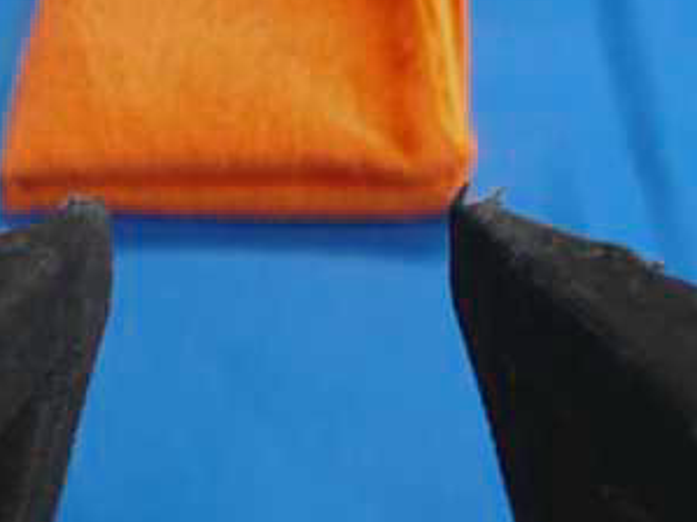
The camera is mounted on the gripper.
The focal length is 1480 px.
Quick sanity check: the point at (x=134, y=196) more than 0.99 m out from the camera? Format: JSON

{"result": false}

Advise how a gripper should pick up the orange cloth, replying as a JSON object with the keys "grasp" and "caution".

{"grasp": "Pinch all the layers together at the near edge and lift slowly", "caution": "Avoid catching only the top layer, or the cloth may come unfolded"}

Tell me the distance between the orange towel seen at (x=243, y=73) and the point at (x=367, y=432). (Unit: m) Format: JSON

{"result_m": 0.124}

I need to know if the orange towel seen at (x=243, y=73) is closer than 0.3 m to the camera. Format: JSON

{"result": false}

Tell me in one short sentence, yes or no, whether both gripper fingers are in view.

Yes, both gripper fingers are in view.

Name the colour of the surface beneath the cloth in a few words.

Bright blue

